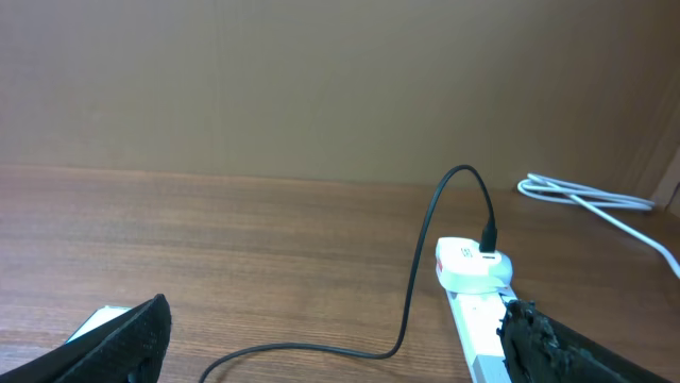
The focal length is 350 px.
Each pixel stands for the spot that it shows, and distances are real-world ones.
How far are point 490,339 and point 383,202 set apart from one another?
31.1 centimetres

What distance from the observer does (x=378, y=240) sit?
473 millimetres

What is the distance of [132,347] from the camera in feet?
0.253

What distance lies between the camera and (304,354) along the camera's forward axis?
0.993ft

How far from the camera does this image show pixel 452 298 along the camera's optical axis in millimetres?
358

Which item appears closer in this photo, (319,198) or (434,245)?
(434,245)

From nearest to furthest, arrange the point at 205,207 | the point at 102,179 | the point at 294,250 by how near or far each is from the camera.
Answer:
the point at 294,250 < the point at 205,207 < the point at 102,179

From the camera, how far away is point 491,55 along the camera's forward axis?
0.551m

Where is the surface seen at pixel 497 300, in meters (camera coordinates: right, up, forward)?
(0.157, -0.107, 0.334)

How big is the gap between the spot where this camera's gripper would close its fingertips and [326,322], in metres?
0.260

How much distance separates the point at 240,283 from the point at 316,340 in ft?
0.381

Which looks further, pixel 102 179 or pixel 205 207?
pixel 102 179

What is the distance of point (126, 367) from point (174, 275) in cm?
35.0

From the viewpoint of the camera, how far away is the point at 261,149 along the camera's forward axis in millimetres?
634

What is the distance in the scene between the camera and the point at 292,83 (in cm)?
58.2

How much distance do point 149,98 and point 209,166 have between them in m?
0.155

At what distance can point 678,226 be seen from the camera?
54.9 cm

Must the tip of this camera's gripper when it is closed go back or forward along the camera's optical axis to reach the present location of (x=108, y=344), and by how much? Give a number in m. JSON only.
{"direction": "back", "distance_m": 0.025}

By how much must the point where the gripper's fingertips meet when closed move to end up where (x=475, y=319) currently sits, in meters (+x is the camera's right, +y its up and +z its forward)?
(0.127, -0.083, 0.218)

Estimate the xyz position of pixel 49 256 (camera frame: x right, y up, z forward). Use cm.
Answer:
(-34.8, -8.0, 41.4)

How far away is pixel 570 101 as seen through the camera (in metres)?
0.577

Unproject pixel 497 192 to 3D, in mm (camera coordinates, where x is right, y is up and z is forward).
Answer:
(300, -3, 640)

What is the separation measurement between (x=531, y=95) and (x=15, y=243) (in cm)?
78.6

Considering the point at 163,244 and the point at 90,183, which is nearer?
the point at 163,244

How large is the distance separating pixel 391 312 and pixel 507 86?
43.3 cm

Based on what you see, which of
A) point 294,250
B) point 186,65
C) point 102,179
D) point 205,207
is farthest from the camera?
point 102,179

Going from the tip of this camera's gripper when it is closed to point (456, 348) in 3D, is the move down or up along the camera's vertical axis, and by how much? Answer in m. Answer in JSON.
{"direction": "down", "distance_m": 0.110}
